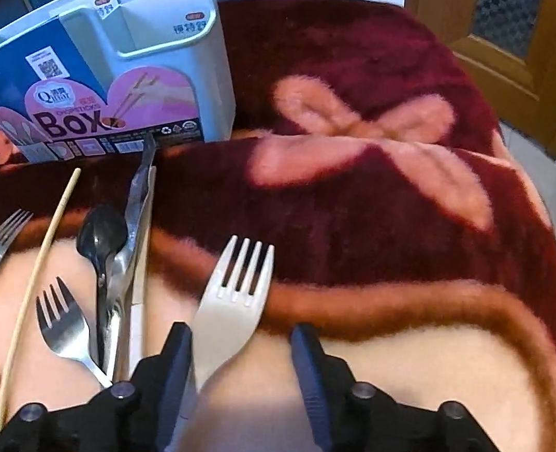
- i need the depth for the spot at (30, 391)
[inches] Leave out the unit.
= 4.1
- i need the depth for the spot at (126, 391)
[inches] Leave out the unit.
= 2.7
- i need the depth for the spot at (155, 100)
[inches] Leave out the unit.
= 6.4
